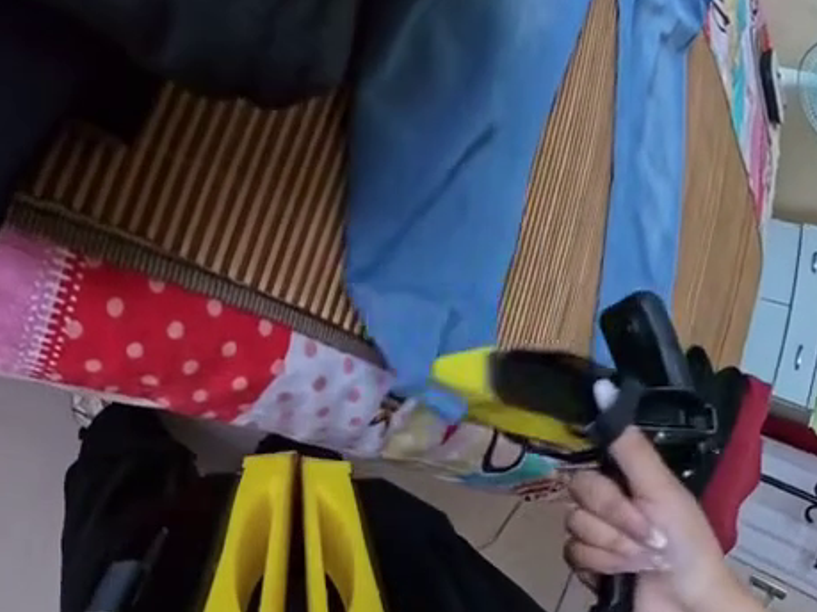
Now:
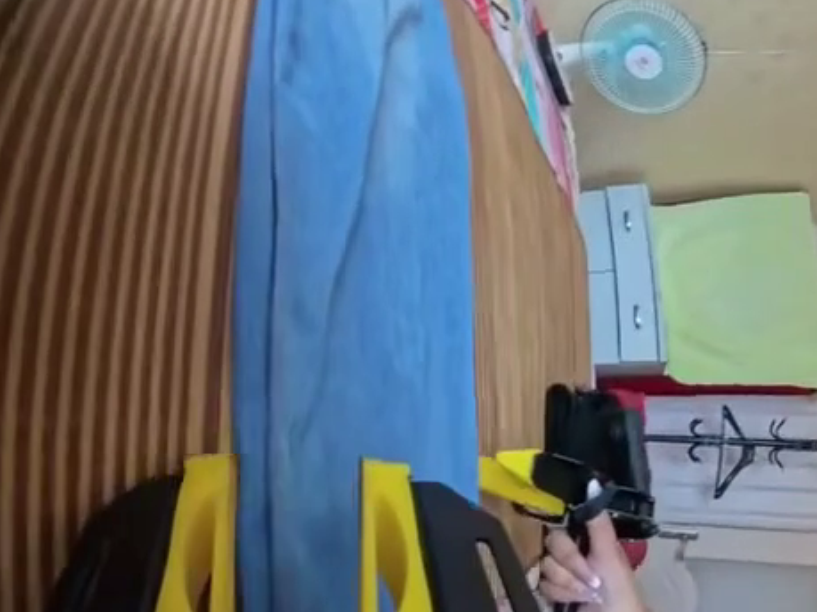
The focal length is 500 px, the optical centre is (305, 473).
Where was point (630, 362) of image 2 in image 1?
[781, 398]
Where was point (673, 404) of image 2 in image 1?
[807, 461]
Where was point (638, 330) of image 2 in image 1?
[796, 370]
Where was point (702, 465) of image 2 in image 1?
[813, 530]
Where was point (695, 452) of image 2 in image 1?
[811, 514]
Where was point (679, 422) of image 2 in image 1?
[806, 479]
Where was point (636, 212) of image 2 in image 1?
out of view
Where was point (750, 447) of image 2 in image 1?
out of view
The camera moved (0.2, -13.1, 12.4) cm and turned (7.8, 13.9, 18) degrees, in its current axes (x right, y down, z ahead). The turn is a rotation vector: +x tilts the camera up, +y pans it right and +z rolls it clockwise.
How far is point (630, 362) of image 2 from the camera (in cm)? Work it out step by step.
Match in image 1: (781, 398)
Lens distortion: too large to triangulate
Depth ≈ 184.1 cm
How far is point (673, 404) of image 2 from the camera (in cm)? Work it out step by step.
Match in image 1: (807, 461)
Lens distortion: too large to triangulate
Depth ≈ 202.8 cm
